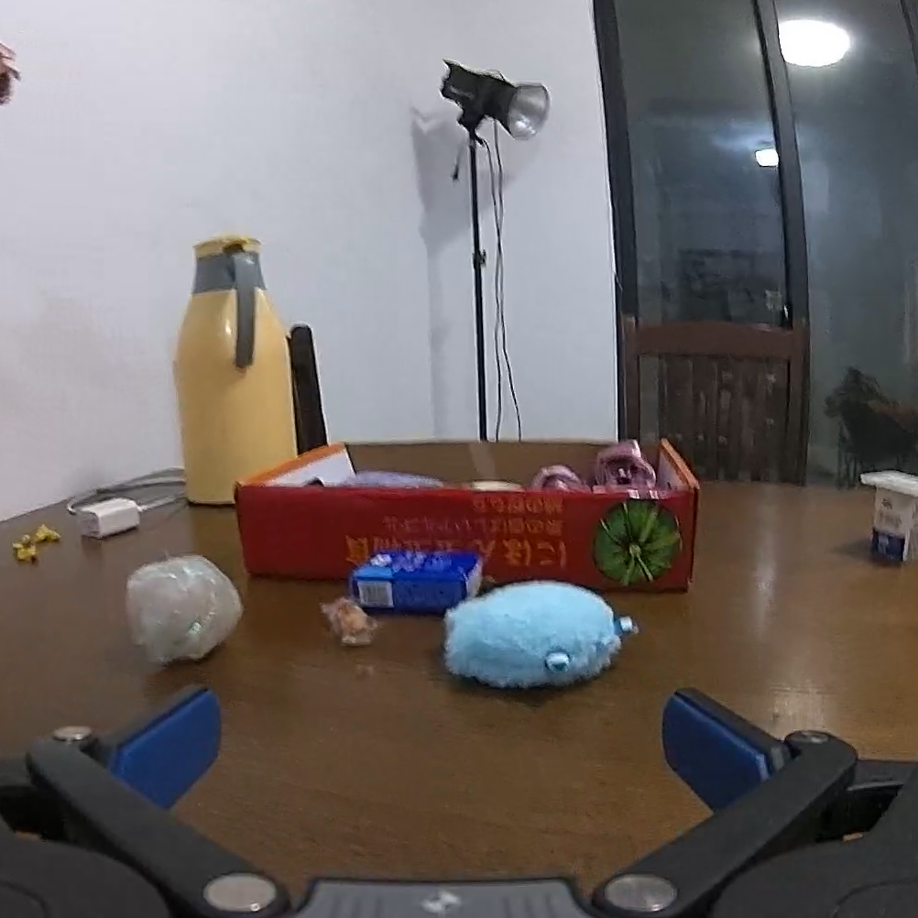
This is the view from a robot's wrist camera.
Prompt: If I tell a helper to swap the yellow jug with the blue plush toy, in which direction would they carry the yellow jug across the image, left or right?
Response: Right.

Prompt: Suppose a person claims the yellow jug is closer to the lens than the blue plush toy. Is that person wrong or right?
Response: Wrong.

Prompt: Which direction, left or right from the camera's perspective, does the blue plush toy travel if someone pushes it directly away from the yellow jug?
Response: Right.

Prompt: Is it false that the yellow jug is closer to the camera than the blue plush toy?
Response: Yes.

